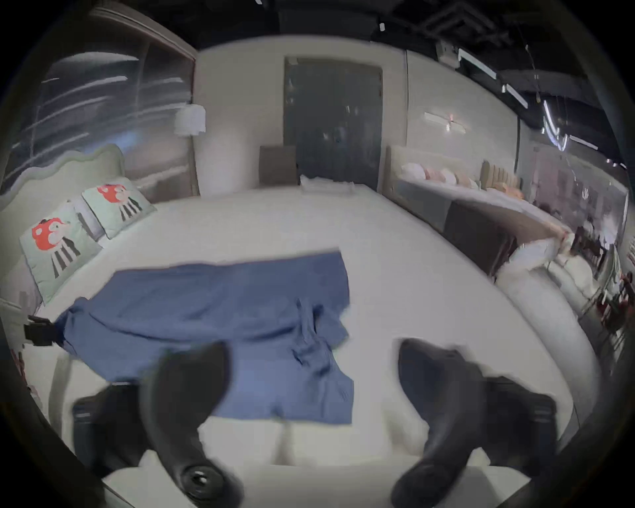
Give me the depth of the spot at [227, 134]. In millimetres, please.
2094 millimetres or so.
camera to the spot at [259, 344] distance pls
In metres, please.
Roughly 0.225 metres.
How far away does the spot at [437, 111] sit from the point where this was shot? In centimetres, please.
Roughly 212.3 centimetres.
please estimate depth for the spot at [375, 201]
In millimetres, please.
Maybe 906 millimetres.
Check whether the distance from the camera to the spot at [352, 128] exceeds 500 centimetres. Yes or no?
No
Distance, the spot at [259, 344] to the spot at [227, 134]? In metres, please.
Just about 2.863 metres.
